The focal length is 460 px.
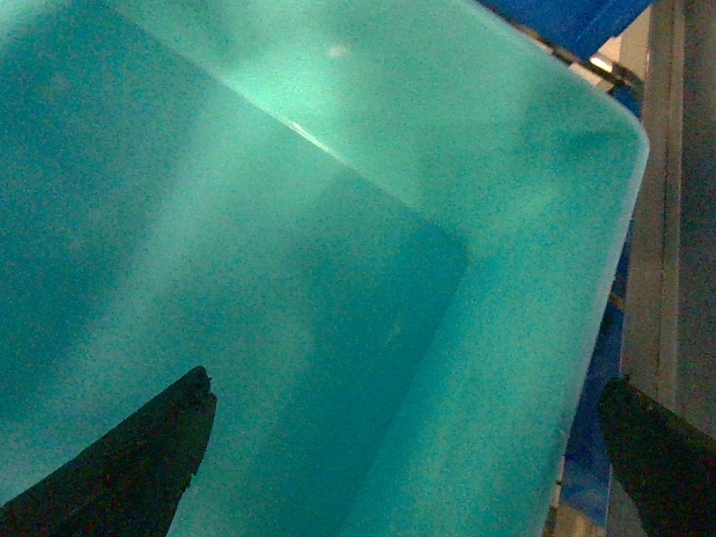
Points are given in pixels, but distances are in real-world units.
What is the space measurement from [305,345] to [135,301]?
70mm

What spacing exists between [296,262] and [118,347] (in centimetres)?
7.8

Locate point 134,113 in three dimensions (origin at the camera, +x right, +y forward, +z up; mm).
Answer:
(-97, 205, 67)

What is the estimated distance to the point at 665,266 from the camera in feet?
1.013

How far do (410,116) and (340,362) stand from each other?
106mm

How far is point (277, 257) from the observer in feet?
0.676

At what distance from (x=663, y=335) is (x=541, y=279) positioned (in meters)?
0.191

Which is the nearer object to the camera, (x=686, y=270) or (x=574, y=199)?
(x=574, y=199)

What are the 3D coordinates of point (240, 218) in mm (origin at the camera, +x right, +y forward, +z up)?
(-52, 206, 22)

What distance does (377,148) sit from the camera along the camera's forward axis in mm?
212

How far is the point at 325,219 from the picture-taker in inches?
8.53

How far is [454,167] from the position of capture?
0.199m

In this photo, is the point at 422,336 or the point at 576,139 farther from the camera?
the point at 422,336

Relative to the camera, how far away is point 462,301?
0.686 ft

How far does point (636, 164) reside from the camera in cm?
14.4

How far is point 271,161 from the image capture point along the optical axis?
0.709ft

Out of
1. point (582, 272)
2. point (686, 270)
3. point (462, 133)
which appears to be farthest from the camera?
point (686, 270)

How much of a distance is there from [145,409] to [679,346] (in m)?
0.314

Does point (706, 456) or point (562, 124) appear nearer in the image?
point (706, 456)

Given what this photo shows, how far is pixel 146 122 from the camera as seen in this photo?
8.08 inches

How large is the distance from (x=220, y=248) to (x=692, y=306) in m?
0.289

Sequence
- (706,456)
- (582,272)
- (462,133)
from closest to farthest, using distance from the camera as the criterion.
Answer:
1. (706,456)
2. (582,272)
3. (462,133)

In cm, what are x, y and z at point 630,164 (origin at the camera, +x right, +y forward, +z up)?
(8.5, 14.5, 3.2)
